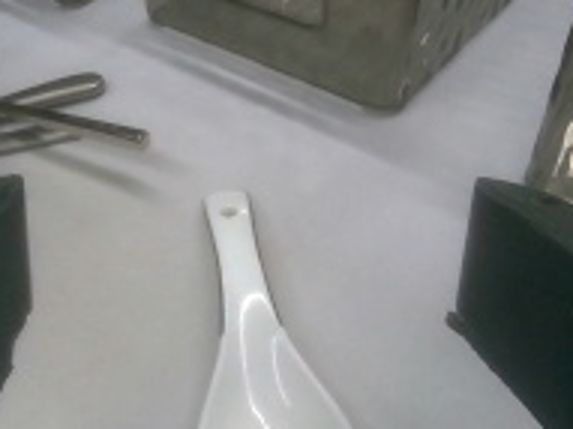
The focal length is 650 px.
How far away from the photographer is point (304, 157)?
0.269 m

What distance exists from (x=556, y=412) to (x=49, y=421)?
151mm

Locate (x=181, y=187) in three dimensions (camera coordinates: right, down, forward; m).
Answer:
(-0.042, -0.011, 0.257)

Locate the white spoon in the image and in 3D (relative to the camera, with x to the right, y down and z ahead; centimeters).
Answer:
[271, 409], at (-0.5, 5.6, 19.3)

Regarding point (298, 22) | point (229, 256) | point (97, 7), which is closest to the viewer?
point (229, 256)

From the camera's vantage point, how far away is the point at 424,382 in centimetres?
20.3

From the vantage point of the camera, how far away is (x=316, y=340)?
0.695ft

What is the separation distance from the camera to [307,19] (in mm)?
273

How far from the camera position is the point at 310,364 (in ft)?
0.678

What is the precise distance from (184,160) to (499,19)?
176 millimetres

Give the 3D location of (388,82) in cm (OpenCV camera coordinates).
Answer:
(4.0, -5.4, 27.2)

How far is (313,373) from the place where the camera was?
0.671ft

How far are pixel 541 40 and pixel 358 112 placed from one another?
0.101 metres

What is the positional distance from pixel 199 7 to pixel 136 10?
0.196 feet

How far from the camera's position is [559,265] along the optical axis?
0.086 metres

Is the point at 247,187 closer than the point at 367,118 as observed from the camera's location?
Yes

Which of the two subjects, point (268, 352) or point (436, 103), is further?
point (436, 103)

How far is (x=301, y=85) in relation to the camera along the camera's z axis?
30.1cm
